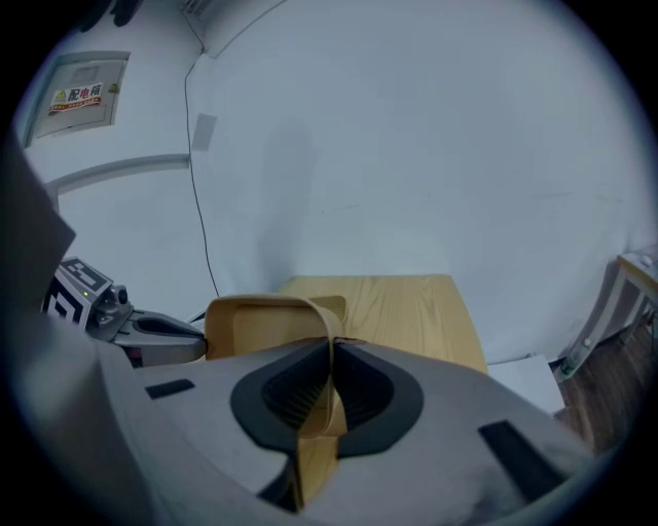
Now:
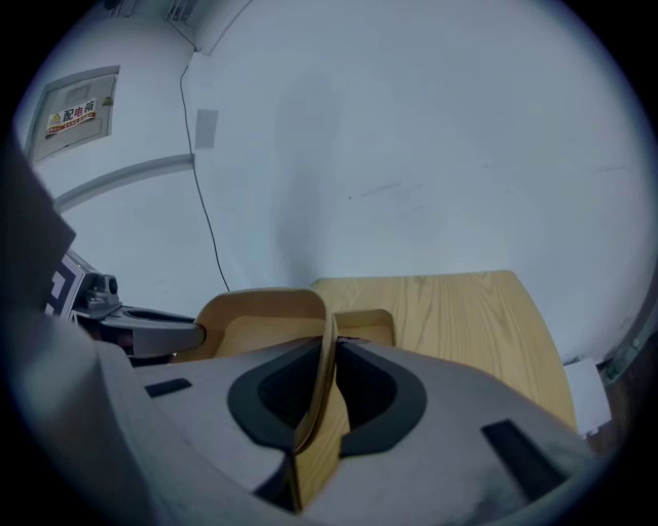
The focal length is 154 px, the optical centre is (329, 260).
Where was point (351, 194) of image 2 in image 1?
[324, 210]
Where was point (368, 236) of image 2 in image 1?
[335, 244]
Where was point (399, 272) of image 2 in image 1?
[358, 274]
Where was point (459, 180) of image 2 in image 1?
[405, 205]
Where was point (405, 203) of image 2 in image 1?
[364, 221]
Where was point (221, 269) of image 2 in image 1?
[210, 266]
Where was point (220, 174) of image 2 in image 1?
[214, 176]
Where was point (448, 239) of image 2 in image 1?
[396, 250]
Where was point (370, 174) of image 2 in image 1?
[339, 196]
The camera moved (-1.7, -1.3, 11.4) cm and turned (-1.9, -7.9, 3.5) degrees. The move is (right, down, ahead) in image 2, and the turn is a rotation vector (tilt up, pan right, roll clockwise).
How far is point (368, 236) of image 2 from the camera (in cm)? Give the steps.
In image 1: (335, 244)
Lens distortion: small
Corrected for the turn = (335, 244) rotated by (1.9, 7.9, -3.5) degrees = (355, 238)
Disparity in x = 355 - 368 = -13 px
Pixels from centre = 355 - 329 = 26 px
Depth = (focal length * move right - pixels from centre * move ahead) / disparity = (154 * (-1.7) - 26 * 11.4) / (-13) = (-261.8 - 296.4) / (-13) = -558.2 / (-13) = 42.9 cm
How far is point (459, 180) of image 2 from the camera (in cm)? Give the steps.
In image 1: (405, 205)
Lens distortion: too large to triangulate
Depth ~ 25.4 cm
